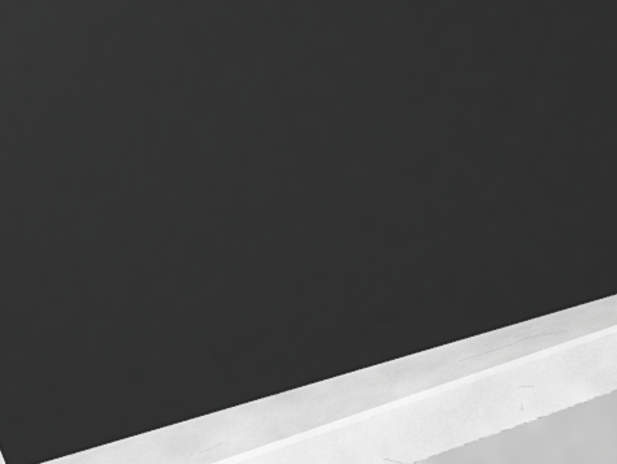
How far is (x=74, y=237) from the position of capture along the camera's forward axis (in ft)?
1.008

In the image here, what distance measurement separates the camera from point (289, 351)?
33.2 cm

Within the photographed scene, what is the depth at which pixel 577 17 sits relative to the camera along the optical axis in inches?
12.15

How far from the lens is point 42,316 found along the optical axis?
31.4 centimetres

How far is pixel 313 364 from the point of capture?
335mm

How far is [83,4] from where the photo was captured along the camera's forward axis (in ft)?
0.934

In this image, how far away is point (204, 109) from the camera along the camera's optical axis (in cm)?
30.0

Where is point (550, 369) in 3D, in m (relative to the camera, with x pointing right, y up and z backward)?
(0.100, -0.057, -0.315)

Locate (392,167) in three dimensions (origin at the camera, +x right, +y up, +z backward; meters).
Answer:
(0.035, 0.027, -0.316)

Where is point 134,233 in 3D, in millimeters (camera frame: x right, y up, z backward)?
(-69, 0, -310)

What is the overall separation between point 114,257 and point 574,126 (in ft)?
0.652

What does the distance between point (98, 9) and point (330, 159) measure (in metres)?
0.105

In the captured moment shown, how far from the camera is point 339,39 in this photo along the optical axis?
0.982 ft

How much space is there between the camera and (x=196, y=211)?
1.019 ft
